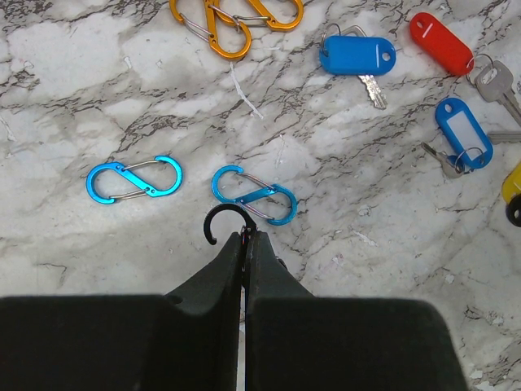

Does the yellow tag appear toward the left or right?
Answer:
right
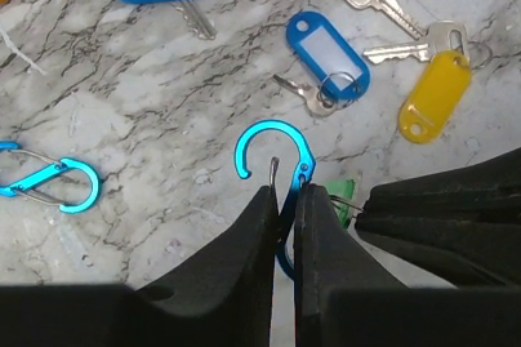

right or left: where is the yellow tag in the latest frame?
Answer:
right
